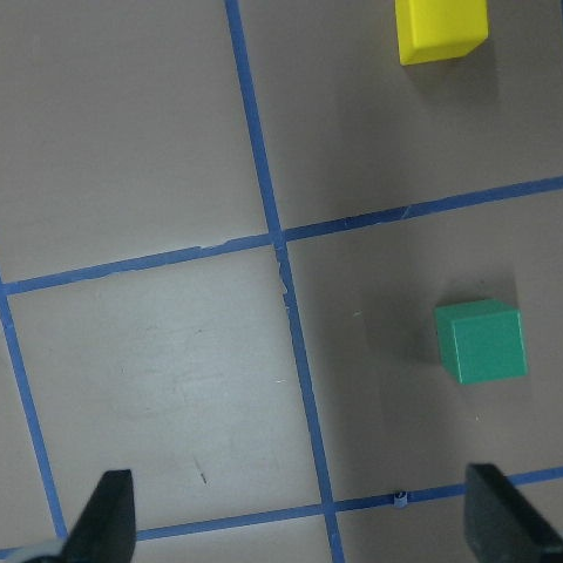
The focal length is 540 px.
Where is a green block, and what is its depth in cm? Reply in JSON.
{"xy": [480, 333], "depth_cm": 39.0}
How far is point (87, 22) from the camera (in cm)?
42.0
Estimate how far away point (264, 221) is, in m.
0.435
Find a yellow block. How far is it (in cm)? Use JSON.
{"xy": [439, 29], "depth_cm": 36.0}
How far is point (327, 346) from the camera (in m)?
0.448
